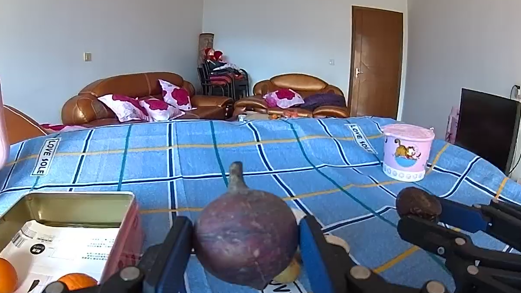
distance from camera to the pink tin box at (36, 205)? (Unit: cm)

About 23.4 centimeters from the camera.

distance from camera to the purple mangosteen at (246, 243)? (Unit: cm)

About 10.0 centimeters from the camera.

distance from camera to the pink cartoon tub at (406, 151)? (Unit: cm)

About 38.4 centimeters from the camera.

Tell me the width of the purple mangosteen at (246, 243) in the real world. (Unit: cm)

That'd be about 4.3 centimeters.

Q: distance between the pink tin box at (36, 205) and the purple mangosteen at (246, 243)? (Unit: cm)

Around 28.0 centimeters, point to point.

